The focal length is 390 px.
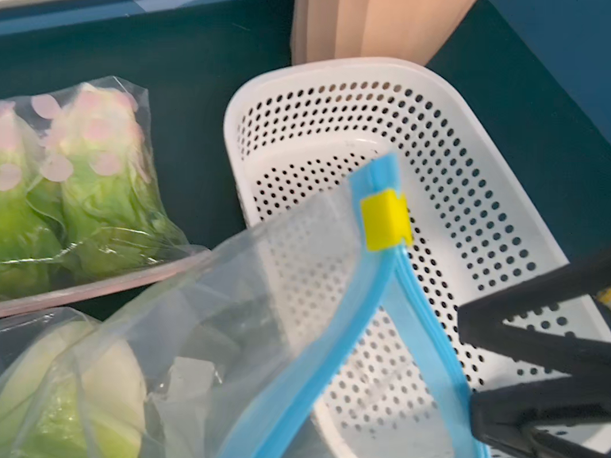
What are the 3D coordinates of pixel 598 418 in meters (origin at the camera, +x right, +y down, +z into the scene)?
(0.093, 0.060, 0.153)

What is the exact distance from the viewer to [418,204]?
452 millimetres

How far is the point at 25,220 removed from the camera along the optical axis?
0.789 feet

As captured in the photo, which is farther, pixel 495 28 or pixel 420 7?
pixel 495 28

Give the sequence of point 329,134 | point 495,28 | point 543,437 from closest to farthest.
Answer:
point 543,437, point 329,134, point 495,28

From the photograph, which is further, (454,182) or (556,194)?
(556,194)

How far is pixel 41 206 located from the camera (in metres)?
0.247

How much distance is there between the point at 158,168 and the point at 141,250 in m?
0.136

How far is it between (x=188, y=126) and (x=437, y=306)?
0.310m

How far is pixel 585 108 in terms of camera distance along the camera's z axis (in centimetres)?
62.9

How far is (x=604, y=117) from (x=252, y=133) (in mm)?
476

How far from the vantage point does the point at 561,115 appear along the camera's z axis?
614 mm

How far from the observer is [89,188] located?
26.8 cm

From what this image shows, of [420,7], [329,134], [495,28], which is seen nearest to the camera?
[420,7]

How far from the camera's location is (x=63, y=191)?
0.259 metres

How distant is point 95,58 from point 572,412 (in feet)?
1.637

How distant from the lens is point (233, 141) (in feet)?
1.068

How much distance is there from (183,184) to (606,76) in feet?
1.785

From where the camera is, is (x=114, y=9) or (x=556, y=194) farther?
(x=556, y=194)

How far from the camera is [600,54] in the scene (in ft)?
1.988

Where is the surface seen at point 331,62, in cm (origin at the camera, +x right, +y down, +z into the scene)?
(1.8, -14.5, 39.6)

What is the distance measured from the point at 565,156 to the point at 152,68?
51.5 centimetres

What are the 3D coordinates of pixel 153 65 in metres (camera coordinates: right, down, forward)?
(-0.183, -0.183, 0.447)
